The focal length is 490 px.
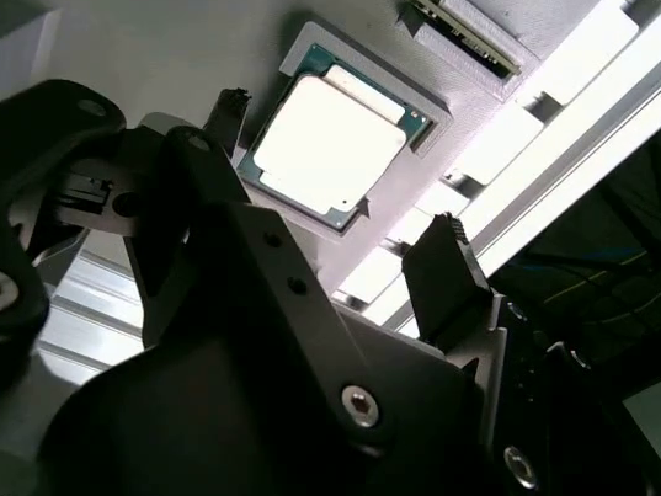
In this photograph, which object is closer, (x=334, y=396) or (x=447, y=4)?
(x=334, y=396)

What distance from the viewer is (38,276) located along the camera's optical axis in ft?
0.205

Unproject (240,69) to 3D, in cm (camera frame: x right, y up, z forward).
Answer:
(-3.0, 6.0, 16.5)

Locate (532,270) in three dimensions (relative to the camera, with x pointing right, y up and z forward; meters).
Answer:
(0.526, -0.059, 1.299)

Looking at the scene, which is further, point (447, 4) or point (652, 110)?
point (652, 110)

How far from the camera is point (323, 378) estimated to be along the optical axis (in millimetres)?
69

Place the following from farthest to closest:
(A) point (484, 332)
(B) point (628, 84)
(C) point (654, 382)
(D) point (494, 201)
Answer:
(C) point (654, 382) > (D) point (494, 201) > (B) point (628, 84) > (A) point (484, 332)

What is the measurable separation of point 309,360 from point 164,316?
44mm

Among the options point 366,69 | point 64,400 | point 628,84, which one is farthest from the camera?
point 628,84

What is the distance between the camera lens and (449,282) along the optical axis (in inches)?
5.50

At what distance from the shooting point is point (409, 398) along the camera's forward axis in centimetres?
8.6

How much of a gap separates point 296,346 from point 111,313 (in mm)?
205

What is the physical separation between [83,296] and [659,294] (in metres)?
1.527

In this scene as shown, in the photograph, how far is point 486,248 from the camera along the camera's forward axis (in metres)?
0.223

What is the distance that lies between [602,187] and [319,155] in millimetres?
1109

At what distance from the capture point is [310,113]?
160mm

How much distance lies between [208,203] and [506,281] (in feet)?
4.337

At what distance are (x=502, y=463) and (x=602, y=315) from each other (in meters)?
1.542

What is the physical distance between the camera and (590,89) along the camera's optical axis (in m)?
0.180

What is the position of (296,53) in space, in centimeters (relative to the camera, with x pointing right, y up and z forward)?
(-1.1, 5.9, 15.0)

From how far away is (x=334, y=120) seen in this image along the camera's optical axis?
162 mm

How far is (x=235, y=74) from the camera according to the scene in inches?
6.53
